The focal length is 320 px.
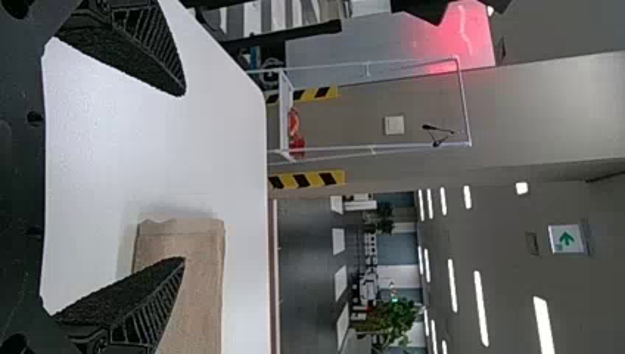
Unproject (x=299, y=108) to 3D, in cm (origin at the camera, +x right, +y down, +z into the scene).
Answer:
(-9.3, -49.3, 234.0)

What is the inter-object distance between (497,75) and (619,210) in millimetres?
1343

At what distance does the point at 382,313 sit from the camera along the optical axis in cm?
847.5

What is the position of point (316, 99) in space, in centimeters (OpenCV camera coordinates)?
(2.6, -55.4, 232.4)

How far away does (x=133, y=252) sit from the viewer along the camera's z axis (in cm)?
29.6

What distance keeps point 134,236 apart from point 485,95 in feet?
7.45

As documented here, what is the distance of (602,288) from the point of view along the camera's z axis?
2.50 m

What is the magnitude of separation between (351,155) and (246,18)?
1646mm

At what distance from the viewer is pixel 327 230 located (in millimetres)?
6142

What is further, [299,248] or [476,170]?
[299,248]

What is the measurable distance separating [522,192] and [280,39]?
3.35m

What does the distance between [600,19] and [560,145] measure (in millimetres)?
1263

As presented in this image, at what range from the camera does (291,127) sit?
81.61 inches

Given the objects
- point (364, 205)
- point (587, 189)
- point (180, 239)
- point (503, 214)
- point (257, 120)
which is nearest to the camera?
point (180, 239)

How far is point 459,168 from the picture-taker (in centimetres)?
202.7

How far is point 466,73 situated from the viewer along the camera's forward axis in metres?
2.12

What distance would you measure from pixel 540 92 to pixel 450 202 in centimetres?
597.3

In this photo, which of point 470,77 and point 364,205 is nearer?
point 470,77

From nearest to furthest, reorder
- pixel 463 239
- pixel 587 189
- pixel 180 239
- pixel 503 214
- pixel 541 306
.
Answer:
1. pixel 180 239
2. pixel 587 189
3. pixel 541 306
4. pixel 503 214
5. pixel 463 239

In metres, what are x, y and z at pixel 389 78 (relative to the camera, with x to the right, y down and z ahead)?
(0.541, -0.679, 2.234)

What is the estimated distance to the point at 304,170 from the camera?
2250 mm

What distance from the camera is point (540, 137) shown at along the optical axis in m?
1.95

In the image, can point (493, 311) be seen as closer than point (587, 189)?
No
